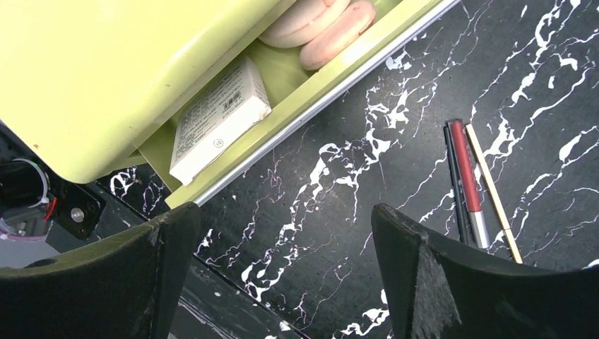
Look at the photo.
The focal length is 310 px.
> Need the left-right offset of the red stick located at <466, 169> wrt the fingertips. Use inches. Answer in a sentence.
Taken left-right from the claw, the red stick located at <466, 169> is located 6.8 in right.
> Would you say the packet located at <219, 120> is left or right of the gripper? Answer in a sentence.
From the hand's current position, the packet located at <219, 120> is to the left.
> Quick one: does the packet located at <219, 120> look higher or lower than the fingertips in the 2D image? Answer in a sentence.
In the 2D image, the packet located at <219, 120> appears higher than the fingertips.
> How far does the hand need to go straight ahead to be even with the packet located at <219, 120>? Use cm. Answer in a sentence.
Moving straight along its axis, the tool tip reaches the level of the packet located at <219, 120> after 6.6 cm.
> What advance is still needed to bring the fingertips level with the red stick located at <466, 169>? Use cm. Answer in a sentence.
Looking down the gripper's axis, the fingertips are behind the red stick located at <466, 169> by 10.9 cm.
